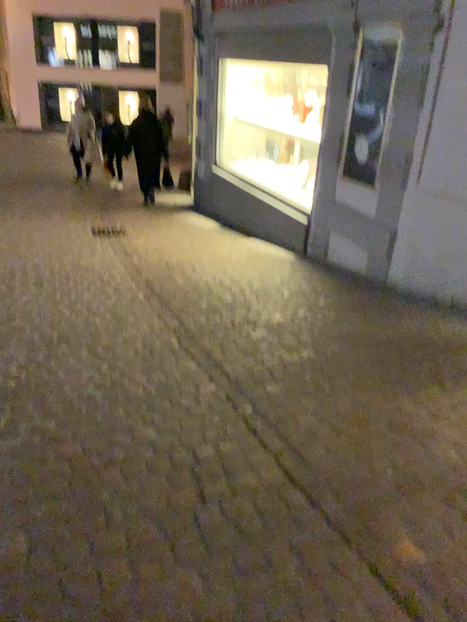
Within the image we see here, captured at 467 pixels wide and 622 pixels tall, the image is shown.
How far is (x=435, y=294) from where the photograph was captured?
3.47 meters

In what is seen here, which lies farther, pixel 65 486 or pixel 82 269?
pixel 82 269

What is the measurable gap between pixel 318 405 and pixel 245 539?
91cm

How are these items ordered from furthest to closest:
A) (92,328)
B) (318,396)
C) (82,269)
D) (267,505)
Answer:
(82,269), (92,328), (318,396), (267,505)

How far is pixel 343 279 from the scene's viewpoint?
3.91 metres

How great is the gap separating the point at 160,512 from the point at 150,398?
31.5 inches

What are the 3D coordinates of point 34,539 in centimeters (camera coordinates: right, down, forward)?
(-61, 72, 157)

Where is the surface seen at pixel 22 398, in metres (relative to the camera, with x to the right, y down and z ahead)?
(-0.97, 0.44, 2.38)

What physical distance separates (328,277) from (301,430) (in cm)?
191

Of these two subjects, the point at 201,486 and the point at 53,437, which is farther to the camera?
the point at 53,437

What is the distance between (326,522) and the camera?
69.1 inches

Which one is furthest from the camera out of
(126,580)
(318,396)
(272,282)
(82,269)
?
(82,269)

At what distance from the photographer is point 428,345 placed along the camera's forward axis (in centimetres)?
307

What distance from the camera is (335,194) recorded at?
4523 mm

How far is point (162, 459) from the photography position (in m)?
2.00

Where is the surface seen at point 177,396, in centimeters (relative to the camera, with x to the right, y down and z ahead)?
(-27, 45, 250)

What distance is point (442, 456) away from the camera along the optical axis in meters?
2.12

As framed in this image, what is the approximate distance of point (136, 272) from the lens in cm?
403

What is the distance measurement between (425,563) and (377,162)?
9.89 ft

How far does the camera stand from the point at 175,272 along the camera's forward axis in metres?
4.03

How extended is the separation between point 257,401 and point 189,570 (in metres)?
1.06

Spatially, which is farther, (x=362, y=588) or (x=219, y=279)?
(x=219, y=279)

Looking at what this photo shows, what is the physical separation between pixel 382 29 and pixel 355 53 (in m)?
0.34
